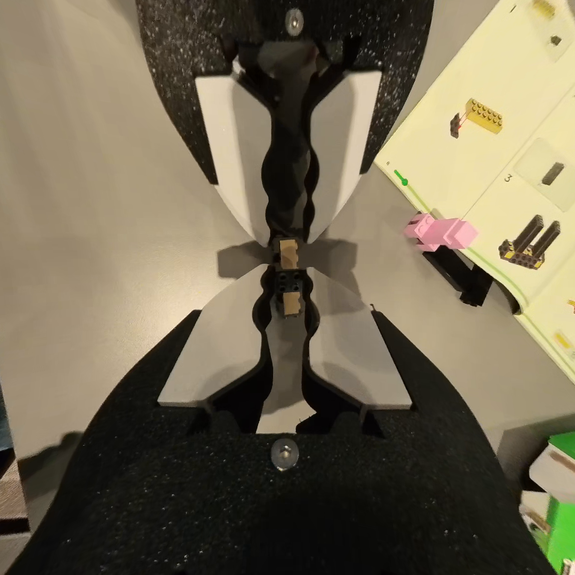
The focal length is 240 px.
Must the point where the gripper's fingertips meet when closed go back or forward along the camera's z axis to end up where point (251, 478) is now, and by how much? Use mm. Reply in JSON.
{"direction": "back", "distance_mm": 97}

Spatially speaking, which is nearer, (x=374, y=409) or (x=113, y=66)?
(x=374, y=409)

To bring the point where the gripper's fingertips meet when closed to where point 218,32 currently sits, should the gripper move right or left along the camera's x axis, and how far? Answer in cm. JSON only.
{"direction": "left", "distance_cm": 2.1}

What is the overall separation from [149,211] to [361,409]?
0.159 m

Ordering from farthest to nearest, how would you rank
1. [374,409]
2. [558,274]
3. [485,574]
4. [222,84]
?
[558,274], [222,84], [374,409], [485,574]

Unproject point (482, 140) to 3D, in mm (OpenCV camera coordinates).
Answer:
(145, -110, 180)

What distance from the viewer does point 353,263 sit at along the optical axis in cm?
18.2

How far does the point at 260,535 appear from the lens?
0.040 m

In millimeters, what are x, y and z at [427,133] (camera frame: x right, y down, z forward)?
(100, -110, 172)

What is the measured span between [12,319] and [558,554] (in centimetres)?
43.5

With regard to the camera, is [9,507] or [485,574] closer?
[485,574]

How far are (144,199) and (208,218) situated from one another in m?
0.039

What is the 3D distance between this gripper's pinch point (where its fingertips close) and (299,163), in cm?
7.6

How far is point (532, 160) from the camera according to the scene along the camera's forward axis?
186mm

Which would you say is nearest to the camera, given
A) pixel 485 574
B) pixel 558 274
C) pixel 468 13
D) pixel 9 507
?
pixel 485 574

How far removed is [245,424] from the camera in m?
0.189

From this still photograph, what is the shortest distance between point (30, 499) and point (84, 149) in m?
0.239

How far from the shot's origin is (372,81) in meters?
0.091

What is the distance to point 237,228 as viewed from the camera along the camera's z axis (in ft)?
0.531

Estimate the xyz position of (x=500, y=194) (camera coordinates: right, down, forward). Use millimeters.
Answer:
(165, -72, 187)

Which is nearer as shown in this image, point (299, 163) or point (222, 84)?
point (222, 84)

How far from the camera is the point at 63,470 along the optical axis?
0.170 m

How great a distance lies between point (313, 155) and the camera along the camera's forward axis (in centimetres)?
11.6

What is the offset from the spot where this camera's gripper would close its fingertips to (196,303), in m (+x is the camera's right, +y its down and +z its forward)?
(-0.063, 0.021, 0.023)

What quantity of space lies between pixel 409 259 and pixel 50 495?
1.032 ft

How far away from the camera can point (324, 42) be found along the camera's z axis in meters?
0.082

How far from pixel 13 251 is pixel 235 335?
0.159 meters
